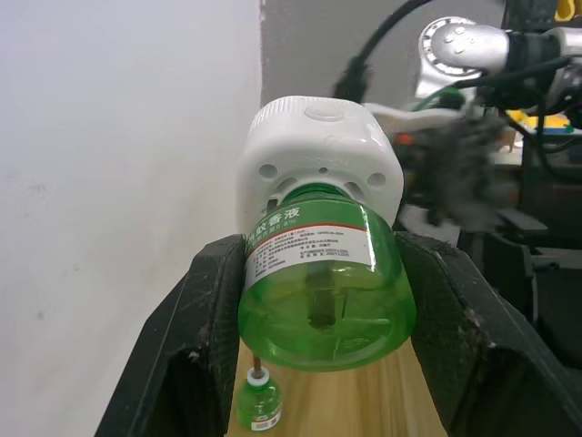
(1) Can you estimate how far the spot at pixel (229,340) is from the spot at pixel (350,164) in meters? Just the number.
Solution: 0.063
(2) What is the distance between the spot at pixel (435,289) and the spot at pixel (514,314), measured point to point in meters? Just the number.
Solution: 0.014
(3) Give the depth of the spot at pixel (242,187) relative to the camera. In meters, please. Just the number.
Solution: 0.110
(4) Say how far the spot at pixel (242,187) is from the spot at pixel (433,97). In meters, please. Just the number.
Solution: 0.194
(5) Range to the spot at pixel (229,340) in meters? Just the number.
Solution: 0.072
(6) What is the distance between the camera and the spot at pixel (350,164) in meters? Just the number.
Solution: 0.109
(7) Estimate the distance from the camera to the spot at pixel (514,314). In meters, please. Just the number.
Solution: 0.063
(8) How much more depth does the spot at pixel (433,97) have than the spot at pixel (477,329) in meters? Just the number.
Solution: 0.187
